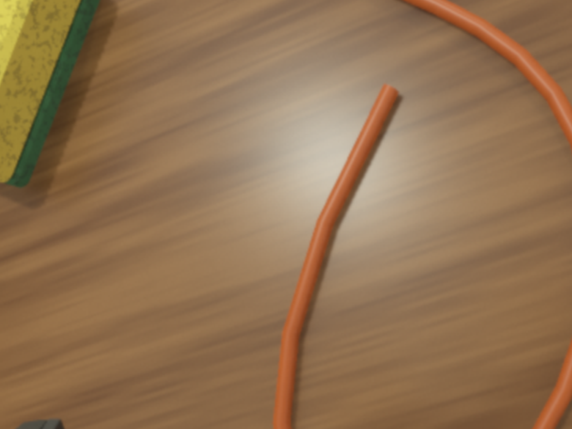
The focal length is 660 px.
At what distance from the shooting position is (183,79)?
0.21m

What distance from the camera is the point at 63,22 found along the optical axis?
21.5 centimetres

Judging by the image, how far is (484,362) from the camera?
0.521ft

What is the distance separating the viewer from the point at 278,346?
18.1 centimetres

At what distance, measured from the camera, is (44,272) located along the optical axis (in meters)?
0.21

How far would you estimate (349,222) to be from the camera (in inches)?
7.08

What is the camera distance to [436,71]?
7.02 inches

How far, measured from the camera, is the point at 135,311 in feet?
0.66
